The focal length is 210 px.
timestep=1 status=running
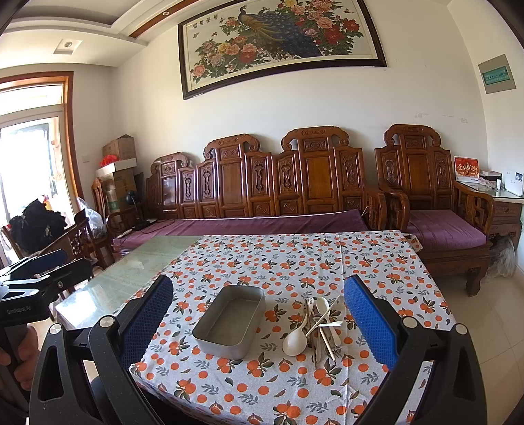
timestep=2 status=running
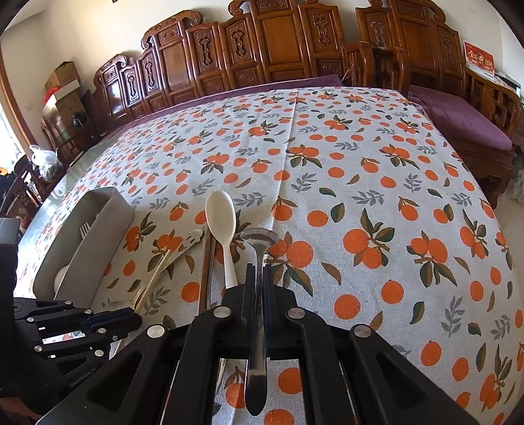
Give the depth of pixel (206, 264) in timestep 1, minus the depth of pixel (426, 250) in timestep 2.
65 centimetres
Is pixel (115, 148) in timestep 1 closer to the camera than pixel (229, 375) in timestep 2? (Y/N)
N
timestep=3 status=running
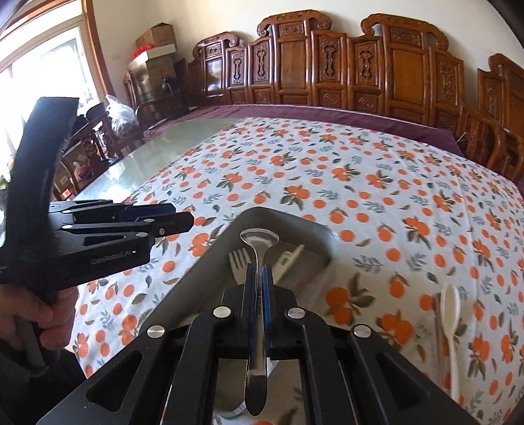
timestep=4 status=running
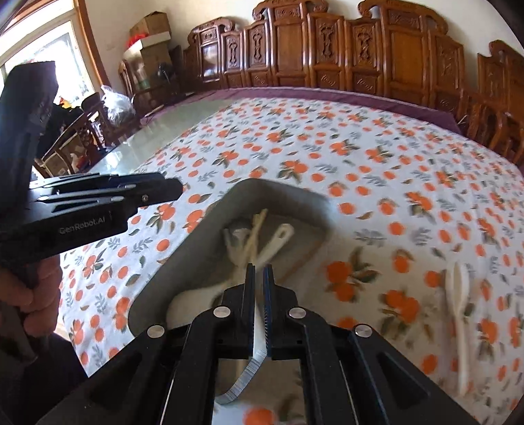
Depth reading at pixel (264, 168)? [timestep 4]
Around 35 centimetres
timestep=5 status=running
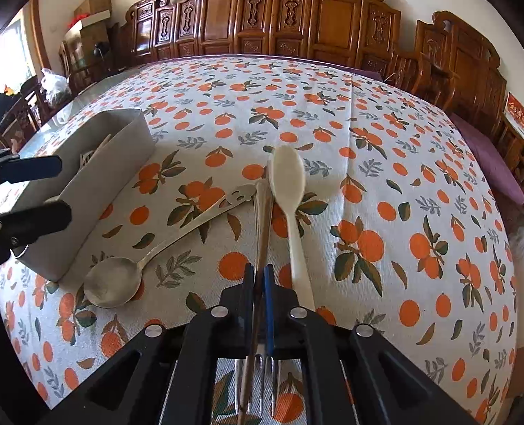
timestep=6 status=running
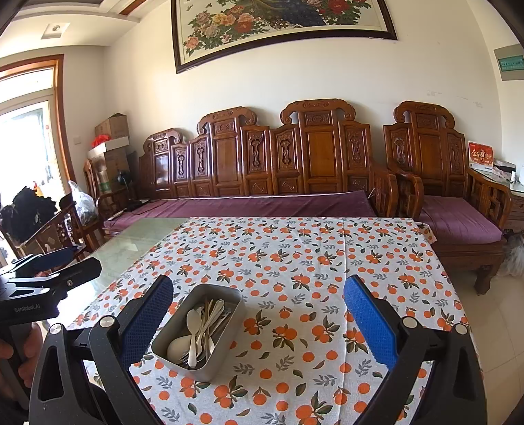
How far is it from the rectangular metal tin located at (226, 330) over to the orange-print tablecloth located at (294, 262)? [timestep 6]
Around 30 centimetres
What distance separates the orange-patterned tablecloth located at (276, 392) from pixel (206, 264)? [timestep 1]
Around 59 centimetres
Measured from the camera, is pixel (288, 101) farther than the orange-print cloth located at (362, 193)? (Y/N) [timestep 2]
Y
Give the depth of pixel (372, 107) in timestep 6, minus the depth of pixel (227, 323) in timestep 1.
70 centimetres
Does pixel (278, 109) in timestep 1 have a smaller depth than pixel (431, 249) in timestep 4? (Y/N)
N
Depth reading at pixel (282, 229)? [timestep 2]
Around 21 centimetres
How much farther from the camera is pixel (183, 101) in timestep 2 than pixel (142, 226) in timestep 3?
111 centimetres
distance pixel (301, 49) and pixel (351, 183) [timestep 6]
Around 103 centimetres
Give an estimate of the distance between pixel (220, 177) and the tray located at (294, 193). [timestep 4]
Around 17 centimetres
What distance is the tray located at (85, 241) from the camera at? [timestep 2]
Around 19 centimetres
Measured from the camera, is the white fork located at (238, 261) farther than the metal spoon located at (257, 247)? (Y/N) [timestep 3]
Y
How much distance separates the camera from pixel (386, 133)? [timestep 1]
Around 130 centimetres
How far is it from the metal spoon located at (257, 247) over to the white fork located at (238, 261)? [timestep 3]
Around 11 centimetres
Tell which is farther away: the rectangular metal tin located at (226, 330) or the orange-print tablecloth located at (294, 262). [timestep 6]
The orange-print tablecloth
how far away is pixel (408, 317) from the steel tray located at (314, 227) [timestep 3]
Around 15 centimetres
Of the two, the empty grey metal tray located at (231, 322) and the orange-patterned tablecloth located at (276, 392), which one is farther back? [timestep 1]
The empty grey metal tray
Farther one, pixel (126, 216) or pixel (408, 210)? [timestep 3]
Pixel (408, 210)
